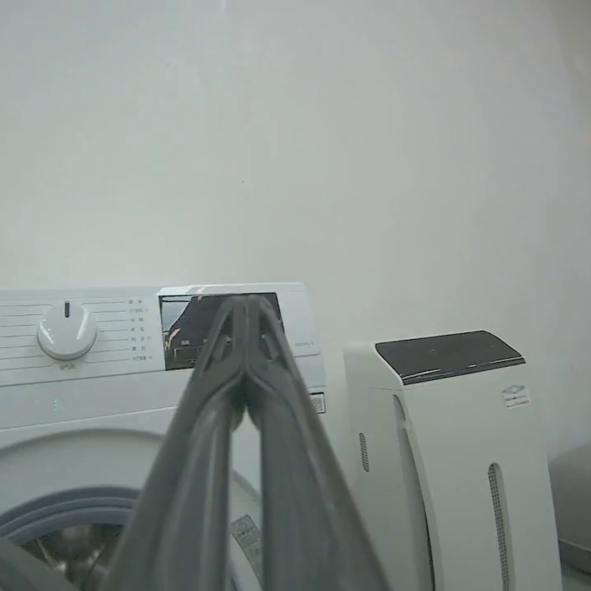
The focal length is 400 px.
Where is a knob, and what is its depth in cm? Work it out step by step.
Location: (66, 332)
Opposite edges: (47, 354), (86, 310)
Apparent span = √((86 - 47)² + (354 - 310)²) = 59 px
Actual span ≈ 5.7 cm
Distance from the camera = focal length × actual span / apparent span = 400 × 5.7 / 59 = 38.6 cm
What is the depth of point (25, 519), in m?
0.38
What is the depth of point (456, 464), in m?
0.73
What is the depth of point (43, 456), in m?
0.39
